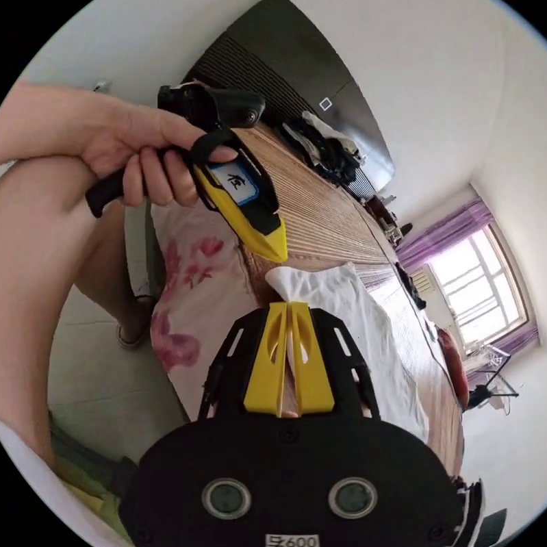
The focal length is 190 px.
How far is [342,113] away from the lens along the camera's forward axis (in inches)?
37.00

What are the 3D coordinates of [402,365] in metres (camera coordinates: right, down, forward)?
(0.352, 0.253, 0.418)

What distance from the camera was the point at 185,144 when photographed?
119 millimetres

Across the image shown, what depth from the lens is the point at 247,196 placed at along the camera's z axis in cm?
13.9

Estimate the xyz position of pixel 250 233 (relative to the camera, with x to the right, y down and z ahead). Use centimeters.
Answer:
(-1.7, -3.0, 14.2)

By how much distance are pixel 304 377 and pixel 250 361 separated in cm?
2.3

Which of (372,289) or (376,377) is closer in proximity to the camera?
(376,377)

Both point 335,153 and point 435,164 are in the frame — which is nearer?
point 335,153

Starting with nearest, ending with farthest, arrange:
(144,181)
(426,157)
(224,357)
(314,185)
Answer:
(224,357), (144,181), (314,185), (426,157)

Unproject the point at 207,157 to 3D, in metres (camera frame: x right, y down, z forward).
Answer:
(-0.049, -0.084, 0.123)

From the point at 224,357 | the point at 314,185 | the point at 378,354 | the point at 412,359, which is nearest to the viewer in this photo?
the point at 224,357

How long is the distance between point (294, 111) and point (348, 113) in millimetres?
430

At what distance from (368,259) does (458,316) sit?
171.58 inches

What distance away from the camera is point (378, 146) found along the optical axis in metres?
1.34

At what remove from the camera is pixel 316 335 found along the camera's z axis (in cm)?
8.5

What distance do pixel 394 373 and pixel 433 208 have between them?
4351 mm

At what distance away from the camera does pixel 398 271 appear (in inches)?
46.91

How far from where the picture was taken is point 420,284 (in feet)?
11.06

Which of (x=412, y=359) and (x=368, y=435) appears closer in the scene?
(x=368, y=435)

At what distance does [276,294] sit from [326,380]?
16.5 cm

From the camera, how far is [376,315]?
1.391 ft

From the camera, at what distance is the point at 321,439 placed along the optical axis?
40 mm

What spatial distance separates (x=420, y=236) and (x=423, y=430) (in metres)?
4.10
